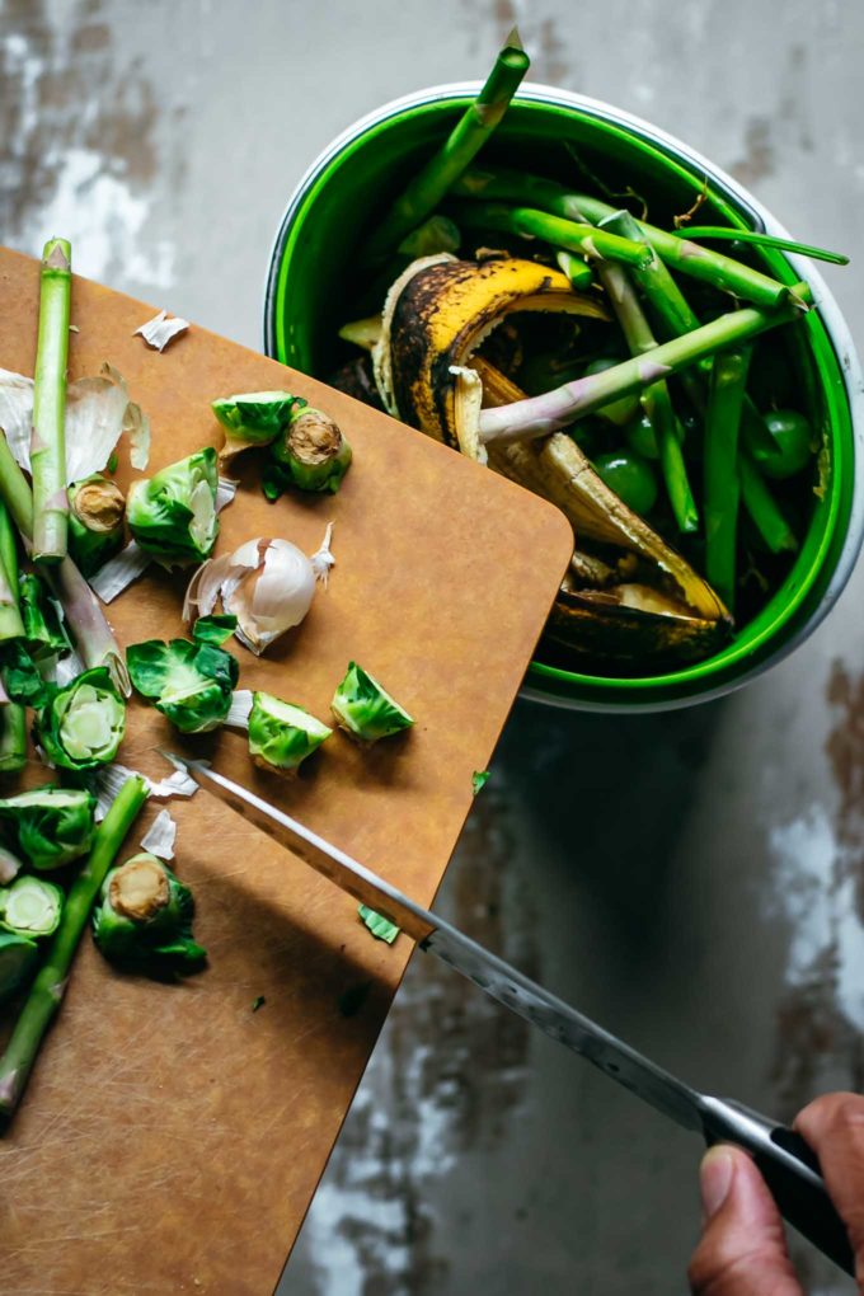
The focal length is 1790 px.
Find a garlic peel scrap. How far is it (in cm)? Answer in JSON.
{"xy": [259, 587], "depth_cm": 55.0}
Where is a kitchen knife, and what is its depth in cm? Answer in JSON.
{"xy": [568, 1027], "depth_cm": 52.2}
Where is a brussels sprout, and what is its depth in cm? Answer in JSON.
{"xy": [146, 918], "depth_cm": 52.8}
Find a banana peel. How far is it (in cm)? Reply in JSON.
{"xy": [550, 468], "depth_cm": 59.8}
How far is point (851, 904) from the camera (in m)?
0.712
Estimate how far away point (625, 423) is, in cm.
61.9
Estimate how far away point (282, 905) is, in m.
0.546
